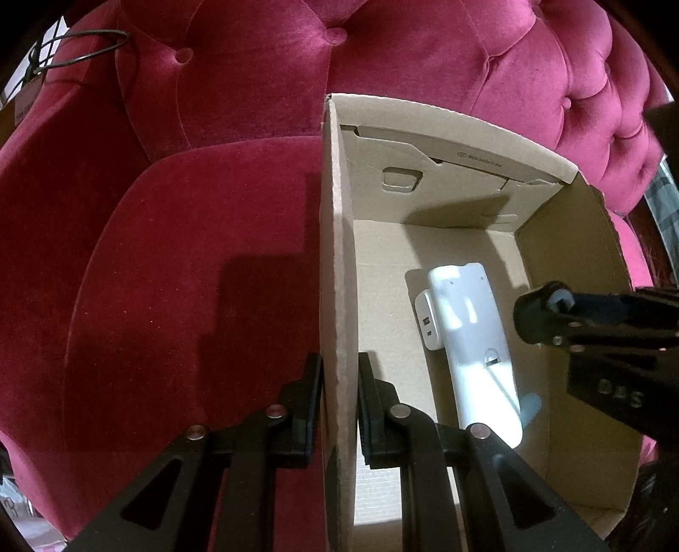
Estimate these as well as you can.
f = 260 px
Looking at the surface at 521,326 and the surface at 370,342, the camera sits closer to the surface at 521,326.
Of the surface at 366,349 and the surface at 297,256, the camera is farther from the surface at 297,256.
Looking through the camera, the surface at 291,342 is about 180 millimeters away.
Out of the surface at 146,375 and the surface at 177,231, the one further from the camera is the surface at 177,231.
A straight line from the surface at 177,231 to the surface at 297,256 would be 126 millimeters long.
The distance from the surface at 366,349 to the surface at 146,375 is 173 millimeters.
